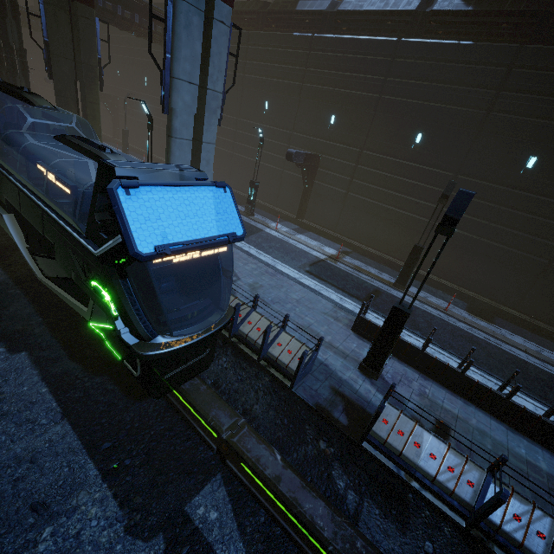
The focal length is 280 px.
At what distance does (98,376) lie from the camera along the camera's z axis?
25.1 ft

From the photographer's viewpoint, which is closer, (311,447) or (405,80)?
(311,447)

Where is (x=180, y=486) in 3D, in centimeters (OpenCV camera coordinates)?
(-205, 444, 589)

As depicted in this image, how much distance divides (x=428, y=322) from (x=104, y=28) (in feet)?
151

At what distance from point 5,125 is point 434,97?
19.3m

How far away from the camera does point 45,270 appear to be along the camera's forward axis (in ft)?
25.0

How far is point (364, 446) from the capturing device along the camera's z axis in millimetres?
6410

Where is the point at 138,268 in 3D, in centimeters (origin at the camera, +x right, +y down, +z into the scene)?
(-322, -19, 642)

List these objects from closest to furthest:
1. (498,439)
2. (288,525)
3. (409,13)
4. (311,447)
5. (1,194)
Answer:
1. (288,525)
2. (311,447)
3. (498,439)
4. (1,194)
5. (409,13)

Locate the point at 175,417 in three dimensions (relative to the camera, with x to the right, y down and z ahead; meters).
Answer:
(-2.62, 3.63, 7.14)

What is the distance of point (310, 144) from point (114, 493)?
71.0ft

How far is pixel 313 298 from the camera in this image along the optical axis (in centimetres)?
1188

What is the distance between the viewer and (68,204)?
7.38 metres

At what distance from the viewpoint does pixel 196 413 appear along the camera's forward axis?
6.72 m

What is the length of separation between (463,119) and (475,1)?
5.69m

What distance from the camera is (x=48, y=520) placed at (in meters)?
4.99

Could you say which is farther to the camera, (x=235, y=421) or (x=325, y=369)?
(x=325, y=369)

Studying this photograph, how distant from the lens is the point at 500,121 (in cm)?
1420

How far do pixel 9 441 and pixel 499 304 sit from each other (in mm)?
21402

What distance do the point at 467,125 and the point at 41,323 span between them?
2122 centimetres

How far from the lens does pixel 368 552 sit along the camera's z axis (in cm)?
504

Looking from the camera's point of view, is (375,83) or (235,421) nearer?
(235,421)

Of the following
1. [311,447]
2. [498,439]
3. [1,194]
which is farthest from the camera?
[1,194]
